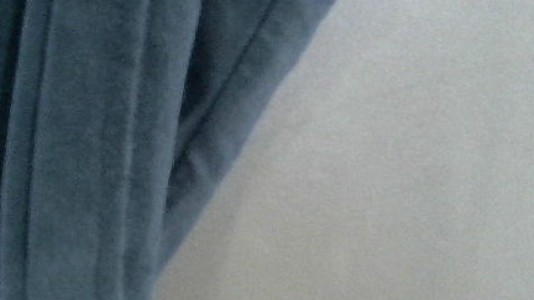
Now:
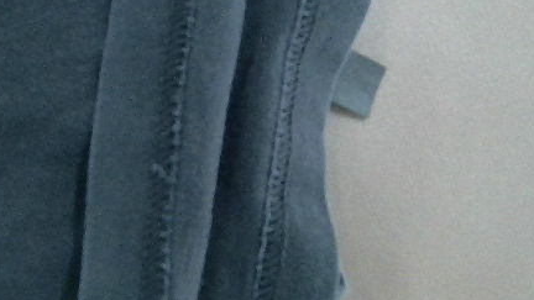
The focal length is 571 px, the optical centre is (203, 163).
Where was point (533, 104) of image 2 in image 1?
out of view
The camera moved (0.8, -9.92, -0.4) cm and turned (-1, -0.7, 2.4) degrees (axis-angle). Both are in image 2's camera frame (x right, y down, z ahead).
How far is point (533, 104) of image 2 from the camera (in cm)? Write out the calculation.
In image 1: out of view, so can't triangulate
Depth ≈ 17.7 cm
